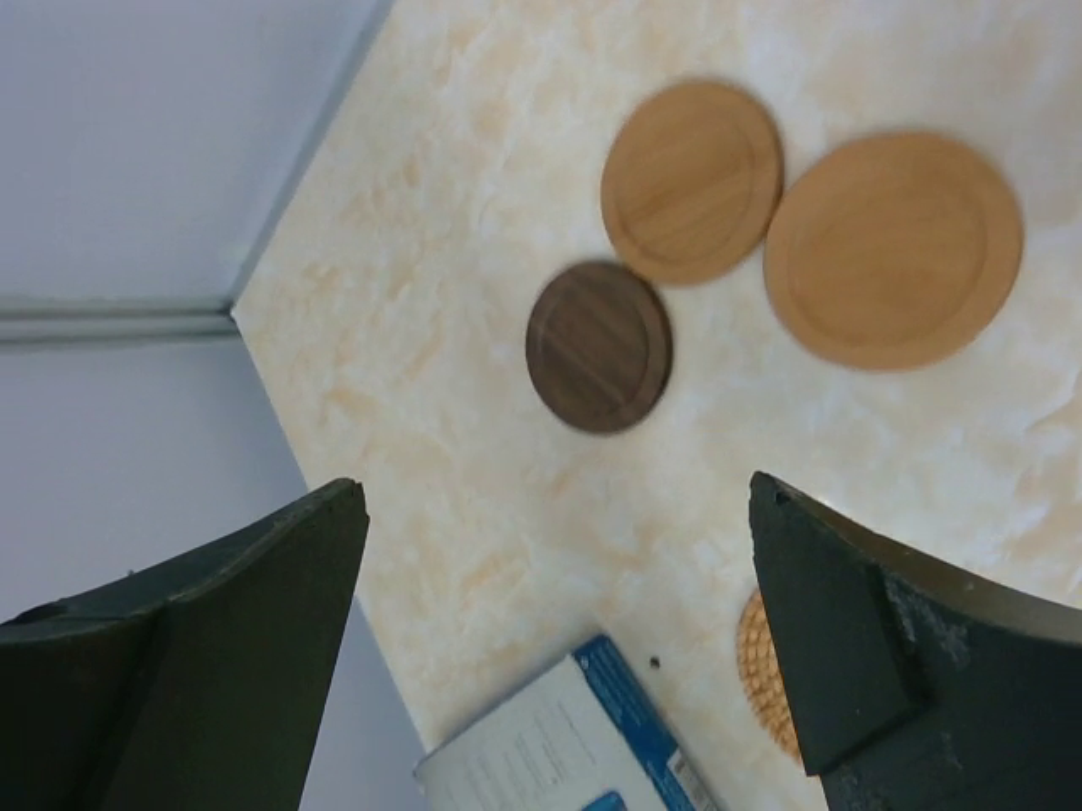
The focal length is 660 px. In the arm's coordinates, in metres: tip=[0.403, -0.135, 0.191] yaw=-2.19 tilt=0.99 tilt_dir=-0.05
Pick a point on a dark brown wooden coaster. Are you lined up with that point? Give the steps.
Dark brown wooden coaster: pixel (601, 347)
Where the gripper would land if lowered vertically: (815, 421)
Gap right in the image ~ -0.106 m
Gap up in the image ~ 0.033 m
Image right, in the arm's axes = (cos(yaw), sin(yaw)) = (cos(-2.19), sin(-2.19)) = (-0.580, -0.814)
Image up, in the arm's axes = (-sin(yaw), cos(yaw)) = (0.814, -0.580)
Move = gap right * image right + gap up * image up = -0.106 * (-0.580, -0.814) + 0.033 * (0.814, -0.580) = (0.088, 0.067) m
New position = tip + move = (0.403, -0.135) + (0.088, 0.067) = (0.491, -0.068) m
Length of the move = sqrt(0.088**2 + 0.067**2) = 0.111 m
Lined up (within 0.02 m)? 0.111 >= 0.02, so no
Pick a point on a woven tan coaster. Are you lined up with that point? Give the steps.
Woven tan coaster: pixel (765, 678)
Where the gripper would land if lowered vertically: (815, 421)
Gap right in the image ~ -0.019 m
Gap up in the image ~ -0.120 m
Image right, in the arm's axes = (cos(yaw), sin(yaw)) = (cos(-2.19), sin(-2.19)) = (-0.580, -0.814)
Image up, in the arm's axes = (-sin(yaw), cos(yaw)) = (0.814, -0.580)
Move = gap right * image right + gap up * image up = -0.019 * (-0.580, -0.814) + (-0.120) * (0.814, -0.580) = (-0.087, 0.085) m
New position = tip + move = (0.403, -0.135) + (-0.087, 0.085) = (0.316, -0.050) m
Length of the move = sqrt((-0.087)**2 + 0.085**2) = 0.122 m
Lined up (within 0.02 m)? 0.122 >= 0.02, so no
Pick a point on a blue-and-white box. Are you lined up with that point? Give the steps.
Blue-and-white box: pixel (558, 762)
Where the gripper would land if lowered vertically: (815, 421)
Gap right in the image ~ -0.121 m
Gap up in the image ~ -0.191 m
Image right, in the arm's axes = (cos(yaw), sin(yaw)) = (cos(-2.19), sin(-2.19)) = (-0.580, -0.814)
Image up, in the arm's axes = (-sin(yaw), cos(yaw)) = (0.814, -0.580)
Move = gap right * image right + gap up * image up = -0.121 * (-0.580, -0.814) + (-0.191) * (0.814, -0.580) = (-0.085, 0.209) m
New position = tip + move = (0.403, -0.135) + (-0.085, 0.209) = (0.318, 0.074) m
Length of the move = sqrt((-0.085)**2 + 0.209**2) = 0.226 m
Lined up (within 0.02 m)? 0.226 >= 0.02, so no
